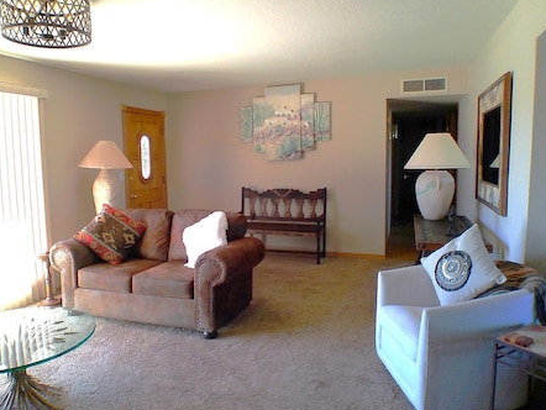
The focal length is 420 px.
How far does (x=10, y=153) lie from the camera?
3723 mm

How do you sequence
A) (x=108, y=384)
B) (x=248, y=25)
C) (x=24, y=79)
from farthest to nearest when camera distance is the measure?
(x=24, y=79) → (x=248, y=25) → (x=108, y=384)

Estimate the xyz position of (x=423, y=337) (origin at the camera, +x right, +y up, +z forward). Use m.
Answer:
(0.72, -0.65, 2.12)

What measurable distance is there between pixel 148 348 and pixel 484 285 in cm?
221

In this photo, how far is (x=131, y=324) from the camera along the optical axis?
11.2 feet

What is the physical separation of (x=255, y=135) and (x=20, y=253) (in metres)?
3.36

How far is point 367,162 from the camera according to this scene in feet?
18.4

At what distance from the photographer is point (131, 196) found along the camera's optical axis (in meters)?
5.54

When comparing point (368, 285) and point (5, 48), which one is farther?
point (368, 285)

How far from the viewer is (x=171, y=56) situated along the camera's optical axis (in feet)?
13.2

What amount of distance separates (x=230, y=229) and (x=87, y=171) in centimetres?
214

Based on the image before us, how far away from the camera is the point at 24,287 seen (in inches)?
152

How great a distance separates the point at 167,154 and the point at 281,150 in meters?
1.86

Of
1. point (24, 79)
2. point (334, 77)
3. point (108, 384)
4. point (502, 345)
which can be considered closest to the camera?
point (502, 345)

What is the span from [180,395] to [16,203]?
8.65 feet

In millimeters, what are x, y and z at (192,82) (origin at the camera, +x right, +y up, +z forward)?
(-1092, 1646, 5470)

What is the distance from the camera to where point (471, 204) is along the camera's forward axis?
4786 mm

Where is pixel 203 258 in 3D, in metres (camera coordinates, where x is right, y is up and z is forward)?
(-0.54, -0.41, 3.12)

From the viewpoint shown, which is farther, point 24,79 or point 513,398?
point 24,79

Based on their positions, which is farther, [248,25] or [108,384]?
[248,25]

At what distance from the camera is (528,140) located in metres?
2.69

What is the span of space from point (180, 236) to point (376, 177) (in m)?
2.90

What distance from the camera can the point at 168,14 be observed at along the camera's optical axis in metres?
2.85
